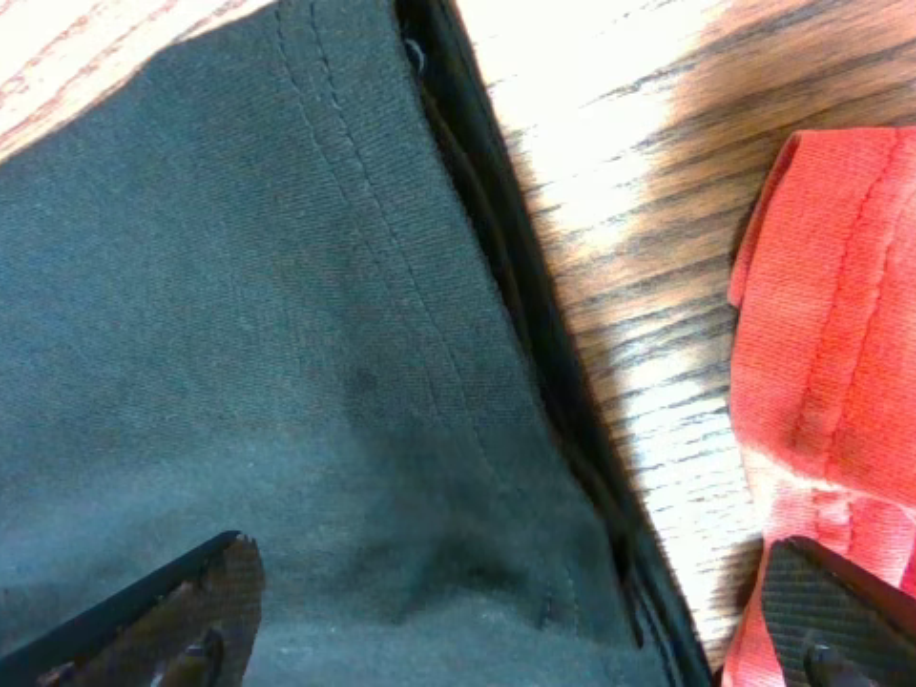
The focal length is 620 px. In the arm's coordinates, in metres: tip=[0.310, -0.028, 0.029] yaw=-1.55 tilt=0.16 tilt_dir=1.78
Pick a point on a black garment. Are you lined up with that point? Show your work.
Black garment: at (214, 346)
Where the gripper would land: (538, 443)
Gap right in the image: about -0.071 m
Gap up in the image: about 0.012 m
Image right, in the arm's axes = (cos(yaw), sin(yaw)) = (cos(-1.55), sin(-1.55)) = (0.021, -1.000)
Image up, in the arm's axes = (-sin(yaw), cos(yaw)) = (1.000, 0.021)
Move = gap right * image right + gap up * image up = -0.071 * (0.021, -1.000) + 0.012 * (1.000, 0.021) = (0.011, 0.071) m
New position = tip + move = (0.310, -0.028) + (0.011, 0.071) = (0.321, 0.043) m
Length of the move = sqrt(0.011^2 + 0.071^2) = 0.072 m
Lined up (within 0.02 m)? 0.072 >= 0.02, so no
